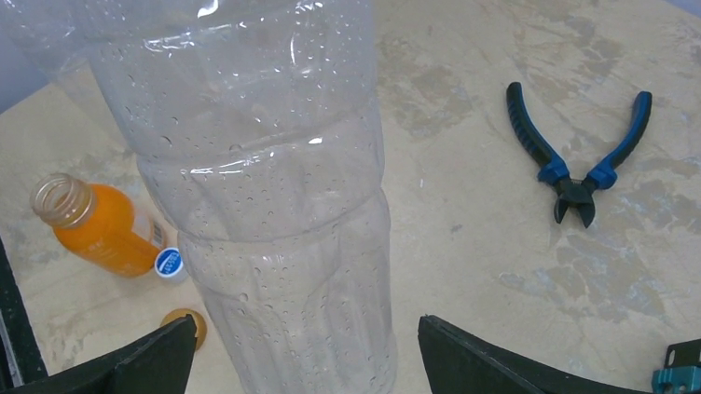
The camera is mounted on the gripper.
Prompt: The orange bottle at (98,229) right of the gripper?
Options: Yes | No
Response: No

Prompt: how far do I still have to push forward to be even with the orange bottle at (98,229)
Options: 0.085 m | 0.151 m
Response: 0.151 m

